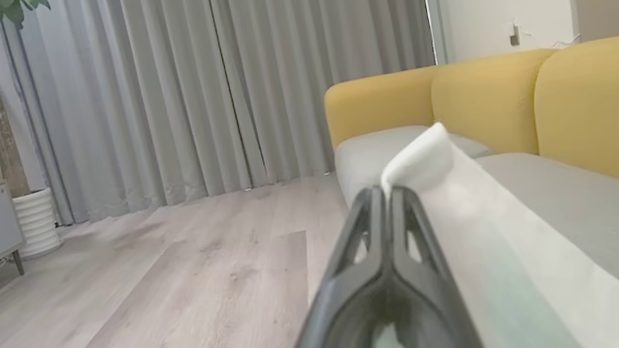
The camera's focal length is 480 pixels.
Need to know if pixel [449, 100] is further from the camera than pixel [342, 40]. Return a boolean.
False
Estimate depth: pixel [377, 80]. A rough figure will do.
I'd estimate 2.8 meters.
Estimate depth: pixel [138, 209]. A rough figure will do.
Roughly 3.6 meters from the viewpoint.
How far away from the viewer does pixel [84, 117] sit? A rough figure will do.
The depth is 3.6 meters.
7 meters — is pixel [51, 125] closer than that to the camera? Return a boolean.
True
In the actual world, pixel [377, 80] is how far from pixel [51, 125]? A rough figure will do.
I get 2.3 meters.
